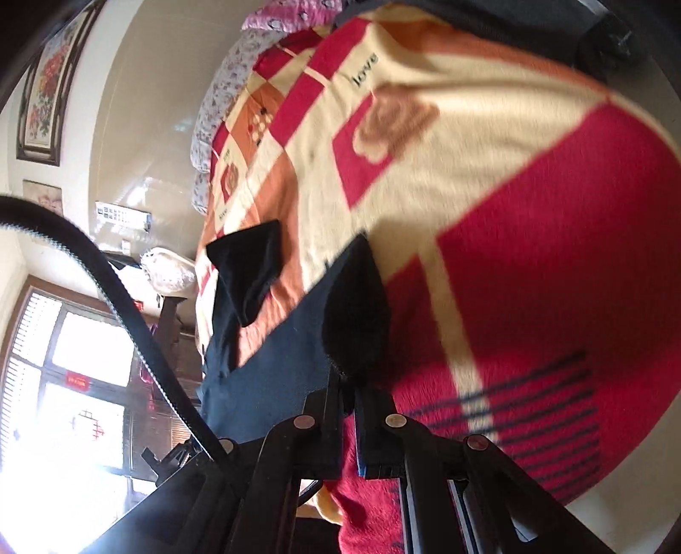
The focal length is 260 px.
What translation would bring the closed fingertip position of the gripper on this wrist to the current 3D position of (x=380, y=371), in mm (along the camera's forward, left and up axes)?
(6, -19, 0)

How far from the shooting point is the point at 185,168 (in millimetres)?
1251

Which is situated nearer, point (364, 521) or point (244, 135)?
point (364, 521)

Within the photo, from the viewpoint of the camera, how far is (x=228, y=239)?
13.32 inches

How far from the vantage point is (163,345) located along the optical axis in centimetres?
161.4

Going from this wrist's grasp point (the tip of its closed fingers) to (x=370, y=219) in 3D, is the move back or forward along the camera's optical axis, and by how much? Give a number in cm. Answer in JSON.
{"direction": "forward", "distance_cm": 4.3}

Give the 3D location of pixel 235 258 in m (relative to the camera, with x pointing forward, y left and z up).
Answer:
(0.334, 0.146, 0.061)

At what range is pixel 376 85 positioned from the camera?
212 millimetres

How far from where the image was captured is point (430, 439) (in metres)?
0.067

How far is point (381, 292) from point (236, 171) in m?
0.892

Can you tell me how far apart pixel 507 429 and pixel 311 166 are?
13.38 inches

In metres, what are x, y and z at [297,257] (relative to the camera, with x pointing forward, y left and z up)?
(0.266, 0.046, 0.047)

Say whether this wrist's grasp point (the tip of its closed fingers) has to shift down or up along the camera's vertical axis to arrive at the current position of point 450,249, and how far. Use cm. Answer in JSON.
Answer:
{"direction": "up", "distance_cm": 6.1}

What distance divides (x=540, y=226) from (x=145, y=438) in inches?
110.52

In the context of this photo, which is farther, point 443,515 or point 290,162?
point 290,162

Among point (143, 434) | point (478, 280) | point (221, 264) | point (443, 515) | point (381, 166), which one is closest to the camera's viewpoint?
point (443, 515)

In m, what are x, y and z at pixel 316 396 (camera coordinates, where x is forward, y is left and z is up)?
(0.096, 0.010, -0.036)

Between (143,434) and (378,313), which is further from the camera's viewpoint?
(143,434)

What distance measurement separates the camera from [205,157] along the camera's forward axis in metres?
0.965

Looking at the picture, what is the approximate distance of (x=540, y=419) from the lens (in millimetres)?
65

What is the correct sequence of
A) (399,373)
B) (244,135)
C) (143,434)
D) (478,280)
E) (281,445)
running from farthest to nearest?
(143,434) → (244,135) → (399,373) → (478,280) → (281,445)

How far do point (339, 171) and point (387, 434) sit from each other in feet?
0.773

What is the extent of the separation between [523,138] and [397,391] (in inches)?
5.34

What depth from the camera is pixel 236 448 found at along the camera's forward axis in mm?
68

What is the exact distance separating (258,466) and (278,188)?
39.9 cm

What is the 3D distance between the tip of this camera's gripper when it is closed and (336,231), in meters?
0.122

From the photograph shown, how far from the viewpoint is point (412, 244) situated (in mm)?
132
